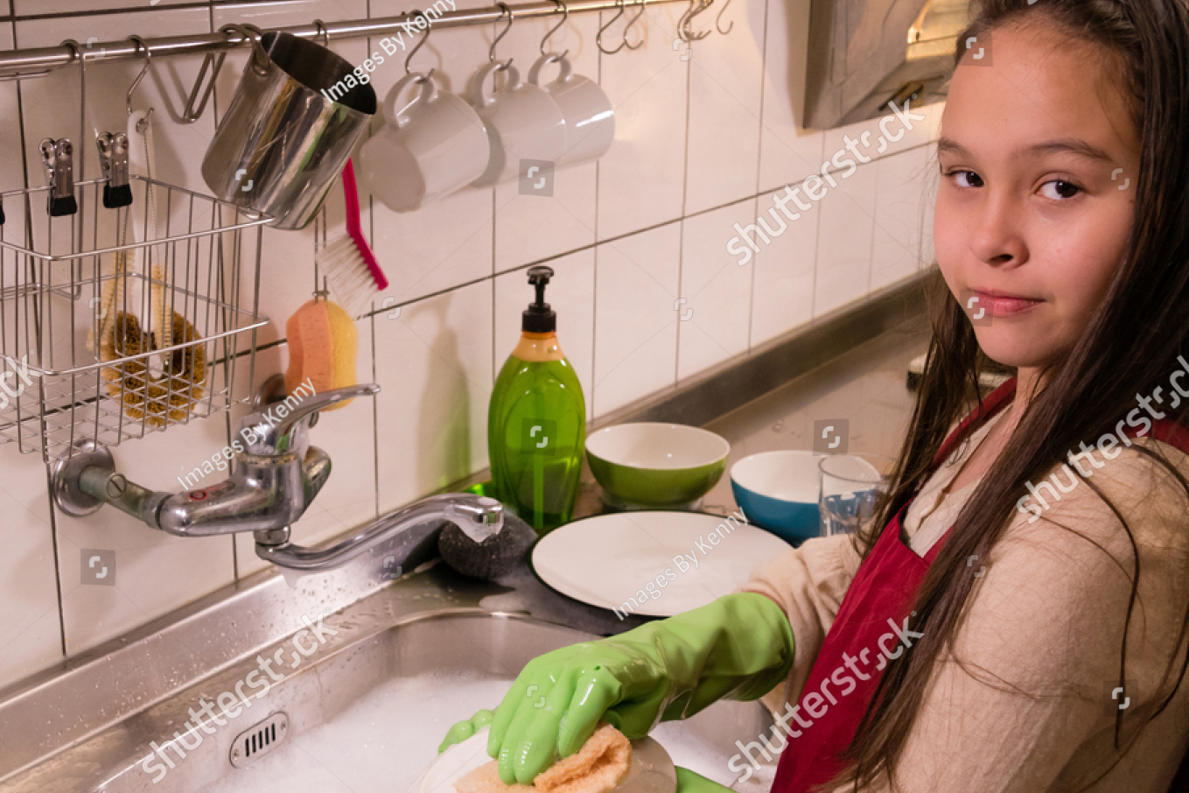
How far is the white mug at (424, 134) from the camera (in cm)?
119.5
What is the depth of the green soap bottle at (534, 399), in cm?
143.1
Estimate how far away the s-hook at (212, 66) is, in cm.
101.6
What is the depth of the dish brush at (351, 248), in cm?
121.9
